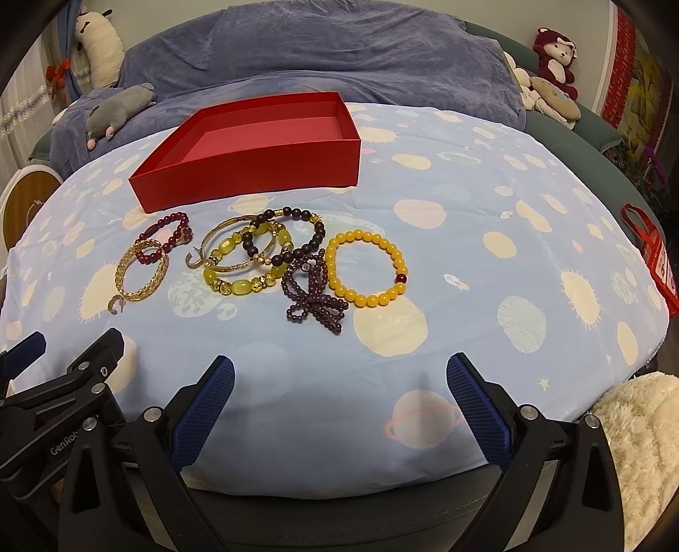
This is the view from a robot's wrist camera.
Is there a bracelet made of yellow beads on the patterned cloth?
Yes, a bracelet of yellow beads is lying on the patterned cloth.

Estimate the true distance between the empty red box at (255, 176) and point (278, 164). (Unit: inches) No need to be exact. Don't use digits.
one inch

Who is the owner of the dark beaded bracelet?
The photo does not show who owns the dark beaded bracelet.

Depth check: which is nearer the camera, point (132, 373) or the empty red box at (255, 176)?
point (132, 373)

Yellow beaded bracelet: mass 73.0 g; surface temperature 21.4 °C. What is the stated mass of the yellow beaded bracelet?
73.0 g

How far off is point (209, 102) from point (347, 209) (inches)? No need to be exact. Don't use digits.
thirty-seven inches

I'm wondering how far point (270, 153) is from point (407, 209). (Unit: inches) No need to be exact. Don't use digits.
five inches

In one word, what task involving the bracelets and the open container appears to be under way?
Organizing

